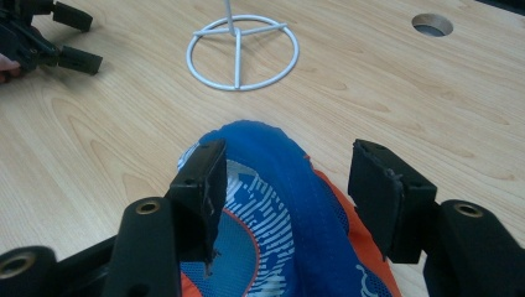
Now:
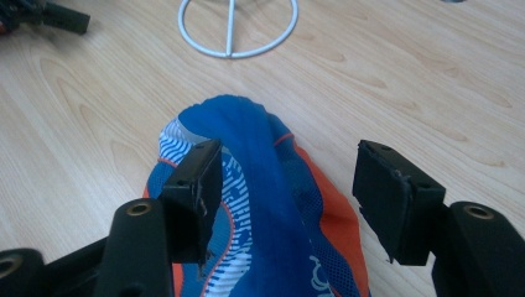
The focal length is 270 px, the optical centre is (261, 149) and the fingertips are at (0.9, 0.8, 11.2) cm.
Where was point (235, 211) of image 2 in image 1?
[259, 235]
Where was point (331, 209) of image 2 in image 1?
[355, 228]
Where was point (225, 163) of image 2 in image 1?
[247, 186]
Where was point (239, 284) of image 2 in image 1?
out of view
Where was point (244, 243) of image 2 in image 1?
[273, 266]
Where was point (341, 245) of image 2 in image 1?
[371, 264]
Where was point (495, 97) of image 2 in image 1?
[492, 115]
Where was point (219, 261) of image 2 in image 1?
[248, 288]
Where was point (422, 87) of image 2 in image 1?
[423, 109]
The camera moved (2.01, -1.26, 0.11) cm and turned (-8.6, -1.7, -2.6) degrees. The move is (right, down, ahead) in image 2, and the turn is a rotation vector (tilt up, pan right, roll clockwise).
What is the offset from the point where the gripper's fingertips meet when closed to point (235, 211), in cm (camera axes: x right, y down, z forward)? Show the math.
In image 1: (259, 235)
Lens distortion: small
With the camera's turn undone = (259, 235) rotated by (8.6, 1.7, 2.6) degrees = (264, 192)
Parallax in x = 264 - 235 = 29 px
Pixels from centre = 264 - 261 = 3 px
Depth = (focal length · move right - pixels from centre · move ahead) / parallax = (270 · 2.01 - 3 · 0.11) / 29 = (542.7 - 0.33) / 29 = 542.37 / 29 = 18.7 cm
Right of the camera = (x - centre x) · depth / focal length = (235 - 261) · 18.7 / 270 = -1.8 cm
Down from the camera = (y - centre y) · depth / focal length = (211 - 149) · 18.7 / 270 = 4.3 cm
Offset = (right, down, depth) - fingertips = (-1.8, 4.3, 18.7) - (0.9, 0.8, 11.2) = (-2.7, 3.5, 7.5) cm
Is that point where the fingertips would close? no
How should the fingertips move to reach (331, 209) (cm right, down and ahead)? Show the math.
In image 1: (355, 228)
Lens distortion: small
With the camera's turn undone = (355, 228) rotated by (8.6, 1.7, 2.6) degrees = (358, 190)
Parallax in x = 358 - 331 = 27 px
Pixels from centre = 358 - 261 = 97 px
Depth = (focal length · move right - pixels from centre · move ahead) / parallax = (270 · 2.01 - 97 · 0.11) / 27 = (542.7 - 10.67) / 27 = 532.03 / 27 = 19.7 cm
Right of the camera = (x - centre x) · depth / focal length = (331 - 261) · 19.7 / 270 = 5.1 cm
Down from the camera = (y - centre y) · depth / focal length = (209 - 149) · 19.7 / 270 = 4.4 cm
Offset = (right, down, depth) - fingertips = (5.1, 4.4, 19.7) - (0.9, 0.8, 11.2) = (4.2, 3.6, 8.5) cm
Is that point where the fingertips would close? no
